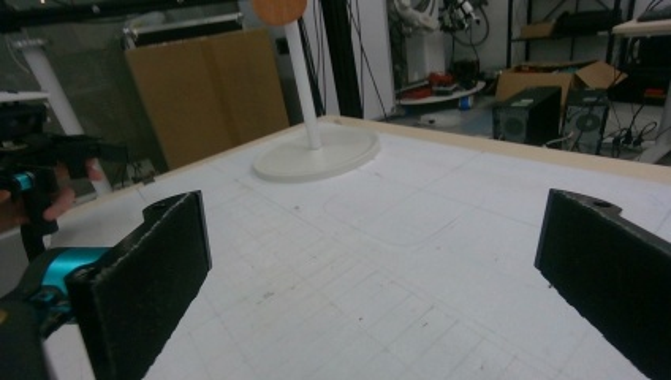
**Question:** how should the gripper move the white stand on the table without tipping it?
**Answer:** Grip the pole low near the base and move it slowly while keeping it upright.

**Question:** Please verify whether the lens is less than 210 mm from the stand located at (x=317, y=155). Reply YES or NO.
**Answer:** NO

**Question:** Quick one: depth of the surface at (x=307, y=311) in mm? Tell me briefly.
**Answer:** The depth is 254 mm.

**Question:** Please tell me the depth of the surface at (x=336, y=35) as seen from the camera. (Unit: mm) Tell me briefly.
**Answer:** Around 1446 mm.

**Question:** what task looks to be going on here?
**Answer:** No clear task is underway; the gripper is just open over a mostly empty white table.

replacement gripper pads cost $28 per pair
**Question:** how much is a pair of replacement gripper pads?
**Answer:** A pair of replacement gripper pads costs $28.

**Question:** Is it the surface at (x=268, y=241) or the surface at (x=200, y=320) that's closer to the camera? Tell me briefly.
**Answer:** The surface at (x=200, y=320), by the look of it.

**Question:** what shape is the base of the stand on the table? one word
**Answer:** round

